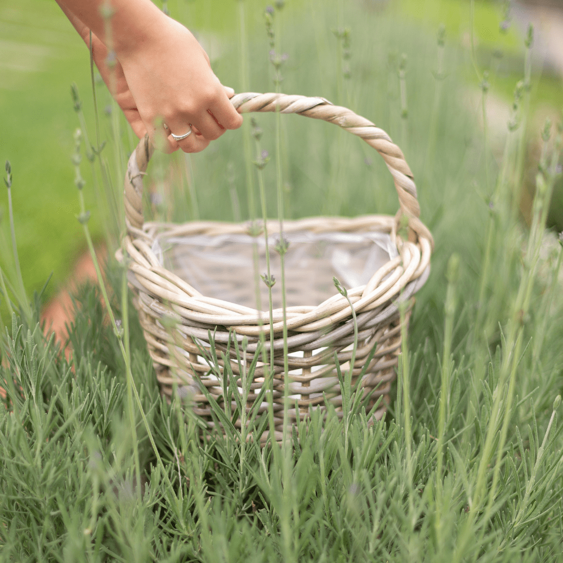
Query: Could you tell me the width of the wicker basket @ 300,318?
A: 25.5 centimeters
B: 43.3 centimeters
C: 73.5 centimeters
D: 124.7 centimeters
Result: A
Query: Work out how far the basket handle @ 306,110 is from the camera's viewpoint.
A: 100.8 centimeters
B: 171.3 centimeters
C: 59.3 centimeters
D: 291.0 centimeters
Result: C
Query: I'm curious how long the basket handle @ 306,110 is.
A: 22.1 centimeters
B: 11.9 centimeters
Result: A
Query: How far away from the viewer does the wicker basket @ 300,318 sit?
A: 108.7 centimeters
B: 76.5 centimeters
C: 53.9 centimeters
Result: C
